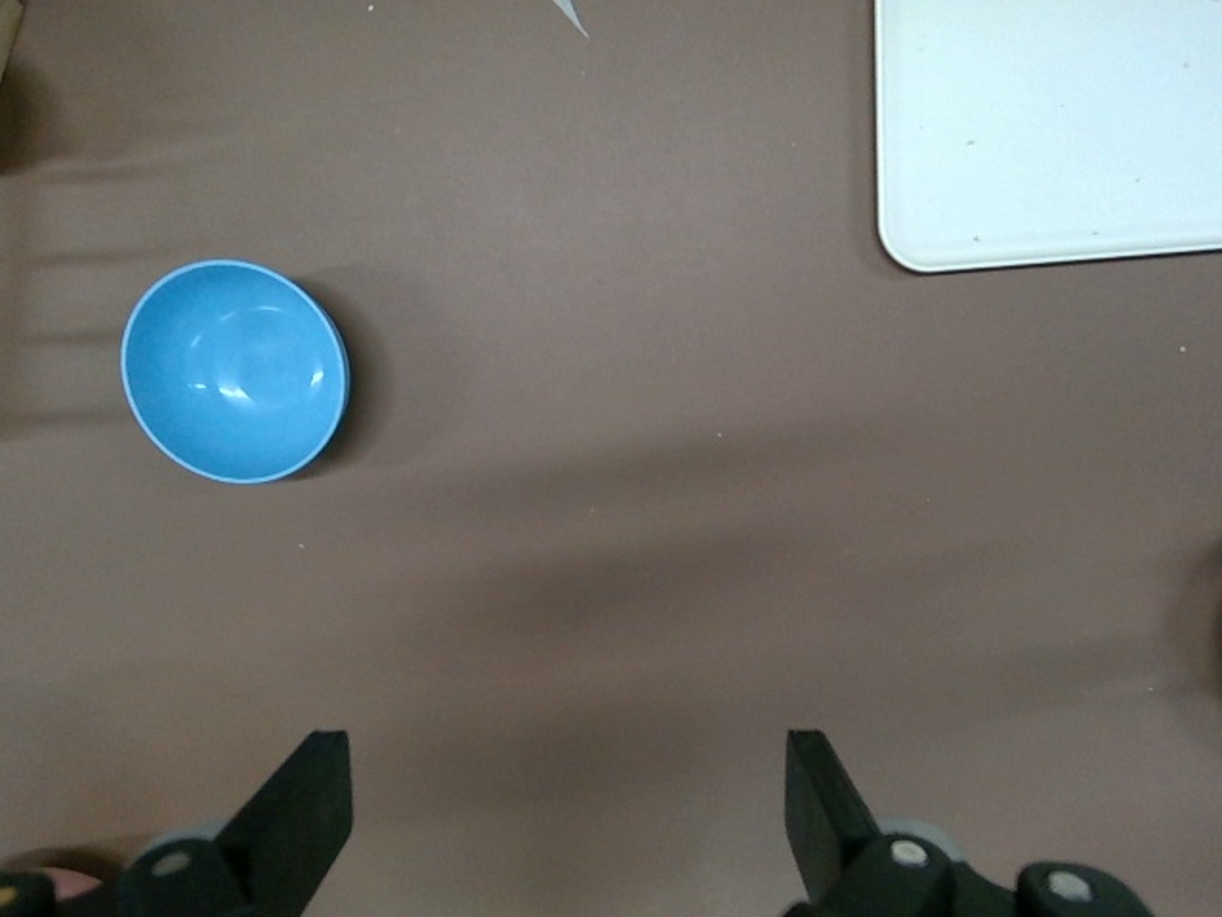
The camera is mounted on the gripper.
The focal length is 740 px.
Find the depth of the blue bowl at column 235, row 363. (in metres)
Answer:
0.480m
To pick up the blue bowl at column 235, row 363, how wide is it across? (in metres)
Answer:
0.133m
